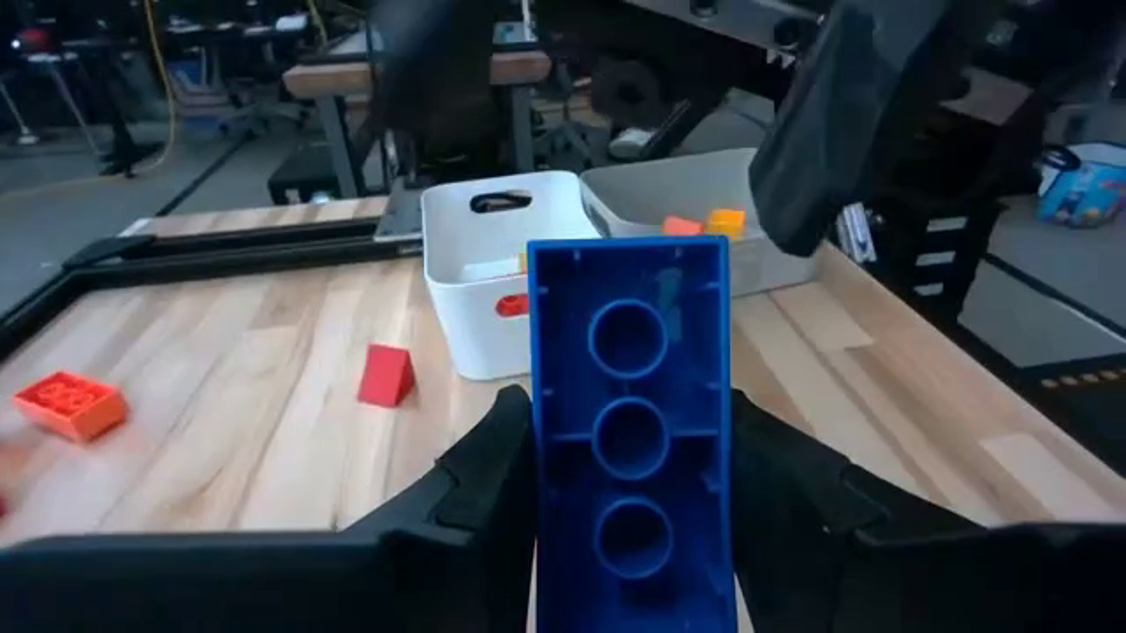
Query: To find the blue block near x=630, y=296 in the image after spotting the orange block near x=67, y=403, should I look right or left? Answer in JSON.
Result: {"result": "right"}
Query: If y counts upward from the bottom of the image, does min(y of the blue block near x=630, y=296, y of the orange block near x=67, y=403) equal the y of the blue block near x=630, y=296? Answer in JSON.
Result: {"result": "no"}
Query: To carry something from the orange block near x=67, y=403 over to the red block near x=389, y=375, which direction in the camera image does the arm travel, left or right? Answer in JSON.
Result: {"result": "right"}
Query: Rejecting the object shown higher in the frame, which of the orange block near x=67, y=403 or the blue block near x=630, y=296 would be chosen? Answer in JSON.
Result: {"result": "the orange block"}
Query: If the red block near x=389, y=375 were turned to face the blue block near x=630, y=296, would it be facing to the right or left in the photo? Answer in JSON.
Result: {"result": "right"}
